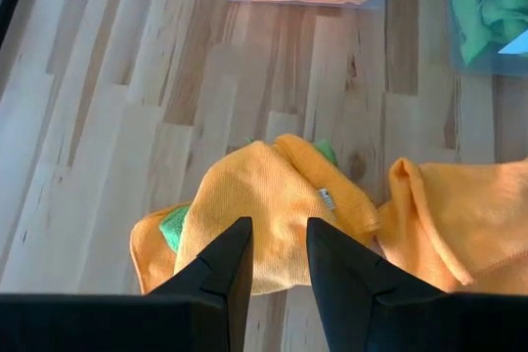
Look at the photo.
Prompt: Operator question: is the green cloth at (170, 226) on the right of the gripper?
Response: No

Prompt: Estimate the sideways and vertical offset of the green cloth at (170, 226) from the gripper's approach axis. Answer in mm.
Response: The sideways and vertical offset from the gripper's axis to the green cloth at (170, 226) is 98 mm to the left and 103 mm down.

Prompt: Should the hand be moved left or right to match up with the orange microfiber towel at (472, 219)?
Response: I'm going with right.

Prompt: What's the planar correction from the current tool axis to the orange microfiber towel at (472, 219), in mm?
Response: Move 213 mm to the right and 94 mm down.

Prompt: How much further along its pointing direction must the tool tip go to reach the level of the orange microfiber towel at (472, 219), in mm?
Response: 193 mm from the fingertips.

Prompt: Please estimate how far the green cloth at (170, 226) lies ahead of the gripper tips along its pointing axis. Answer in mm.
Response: 194 mm.

